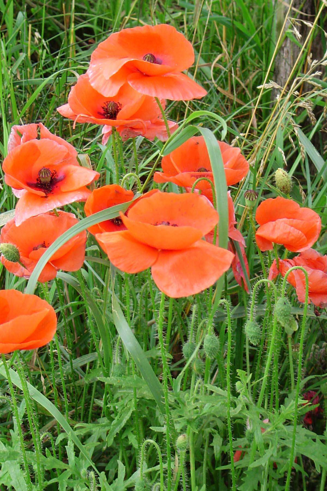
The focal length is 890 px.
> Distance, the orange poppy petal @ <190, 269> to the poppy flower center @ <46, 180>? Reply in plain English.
The orange poppy petal @ <190, 269> and the poppy flower center @ <46, 180> are 14.3 centimetres apart.
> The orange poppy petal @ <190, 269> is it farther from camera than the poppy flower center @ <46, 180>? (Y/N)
N
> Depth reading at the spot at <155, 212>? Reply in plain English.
Along the camera's viewing axis, the spot at <155, 212> is 48.1 centimetres out.
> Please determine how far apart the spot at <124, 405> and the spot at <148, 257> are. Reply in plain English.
As the crow flies, the spot at <124, 405> to the spot at <148, 257> is 15.8 centimetres.
